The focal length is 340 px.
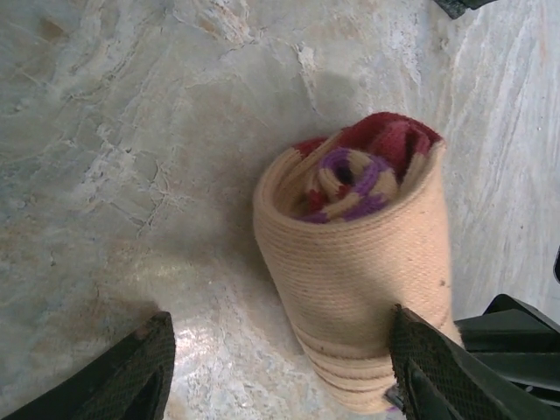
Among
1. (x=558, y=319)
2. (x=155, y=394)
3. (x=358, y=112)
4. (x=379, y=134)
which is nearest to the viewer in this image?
(x=155, y=394)

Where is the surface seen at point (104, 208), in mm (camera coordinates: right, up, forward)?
(-43, 1, 84)

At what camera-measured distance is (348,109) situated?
0.462 feet

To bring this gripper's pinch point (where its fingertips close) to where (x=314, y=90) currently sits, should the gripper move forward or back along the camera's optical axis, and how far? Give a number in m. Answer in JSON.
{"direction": "forward", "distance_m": 0.032}

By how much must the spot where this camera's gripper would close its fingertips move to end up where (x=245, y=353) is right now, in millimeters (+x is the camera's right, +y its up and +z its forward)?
(-13, -16, 23)

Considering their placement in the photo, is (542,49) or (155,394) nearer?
(155,394)

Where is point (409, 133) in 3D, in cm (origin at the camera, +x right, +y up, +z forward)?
(4.2, 2.5, 10.9)

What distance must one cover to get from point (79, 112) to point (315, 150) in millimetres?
69

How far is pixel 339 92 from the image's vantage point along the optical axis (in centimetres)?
13.6

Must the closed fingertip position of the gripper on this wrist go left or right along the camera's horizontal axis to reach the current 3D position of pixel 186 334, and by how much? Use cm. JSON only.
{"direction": "left", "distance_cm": 2.9}

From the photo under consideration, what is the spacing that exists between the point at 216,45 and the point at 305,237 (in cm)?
6.1

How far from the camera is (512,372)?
12.2 centimetres

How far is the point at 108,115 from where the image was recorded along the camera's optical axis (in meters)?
0.082

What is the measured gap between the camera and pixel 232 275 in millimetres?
111

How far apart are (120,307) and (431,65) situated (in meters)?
0.186

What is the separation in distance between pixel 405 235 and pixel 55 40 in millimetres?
94

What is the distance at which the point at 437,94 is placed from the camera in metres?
0.191

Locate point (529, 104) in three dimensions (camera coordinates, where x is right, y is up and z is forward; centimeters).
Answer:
(23.0, 9.8, 31.0)

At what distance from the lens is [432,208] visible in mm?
94

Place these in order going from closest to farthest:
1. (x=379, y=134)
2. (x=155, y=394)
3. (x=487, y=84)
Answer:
(x=155, y=394) → (x=379, y=134) → (x=487, y=84)

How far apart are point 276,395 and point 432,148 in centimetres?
10.5

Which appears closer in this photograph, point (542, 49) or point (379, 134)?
point (379, 134)

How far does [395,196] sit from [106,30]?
0.083m

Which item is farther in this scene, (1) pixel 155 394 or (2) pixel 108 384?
(1) pixel 155 394

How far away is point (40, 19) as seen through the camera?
0.072 meters

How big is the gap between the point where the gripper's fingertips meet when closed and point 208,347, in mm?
29

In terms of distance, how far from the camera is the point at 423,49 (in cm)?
17.5
